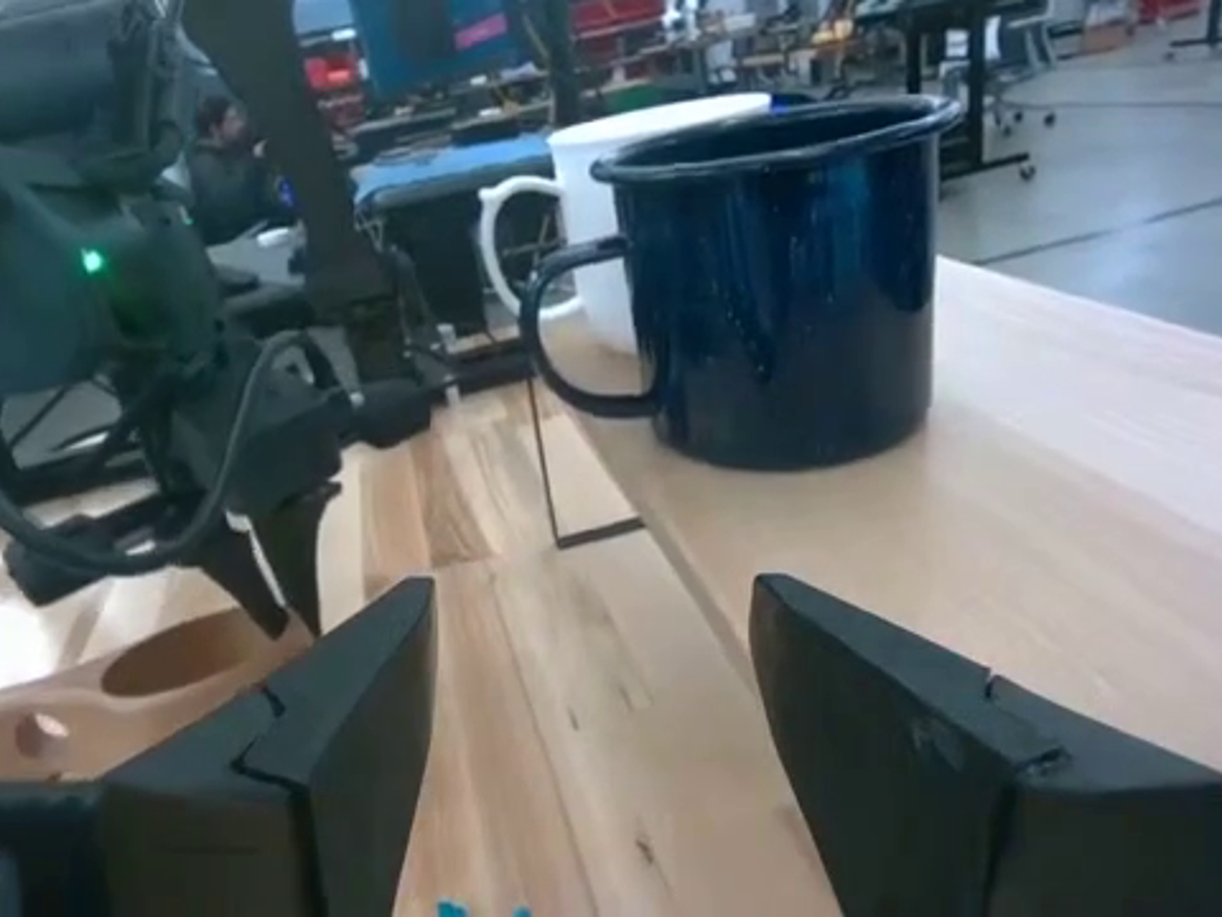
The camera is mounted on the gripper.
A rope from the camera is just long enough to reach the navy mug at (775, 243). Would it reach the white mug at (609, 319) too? no
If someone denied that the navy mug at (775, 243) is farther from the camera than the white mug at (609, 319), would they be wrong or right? right
